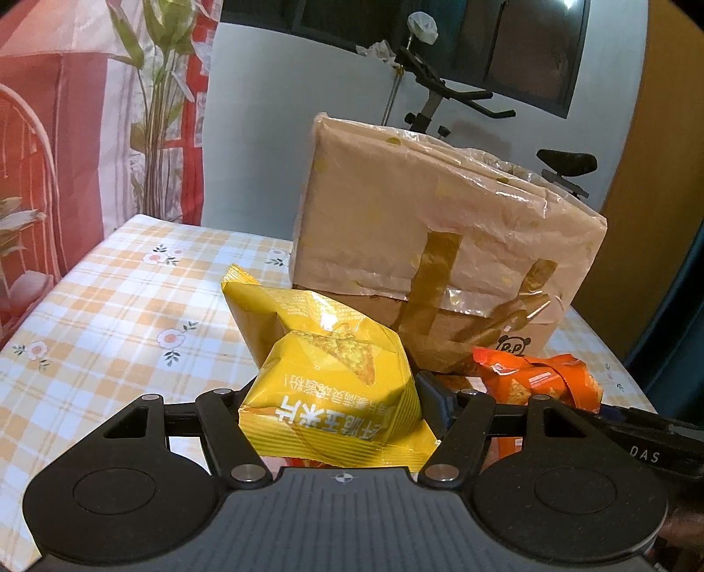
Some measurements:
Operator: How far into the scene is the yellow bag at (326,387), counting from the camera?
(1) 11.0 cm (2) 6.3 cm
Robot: 1
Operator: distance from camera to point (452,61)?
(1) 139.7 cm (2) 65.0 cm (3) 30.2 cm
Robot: 1
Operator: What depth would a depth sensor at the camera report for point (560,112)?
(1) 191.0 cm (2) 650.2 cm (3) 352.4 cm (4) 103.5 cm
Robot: 4
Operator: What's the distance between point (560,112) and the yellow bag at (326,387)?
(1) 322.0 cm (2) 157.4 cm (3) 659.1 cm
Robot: 2
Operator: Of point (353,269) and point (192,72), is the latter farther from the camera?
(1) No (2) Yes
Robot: 2
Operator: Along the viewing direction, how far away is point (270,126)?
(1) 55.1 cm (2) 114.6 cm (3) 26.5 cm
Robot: 2
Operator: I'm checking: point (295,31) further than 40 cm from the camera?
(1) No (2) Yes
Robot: 2
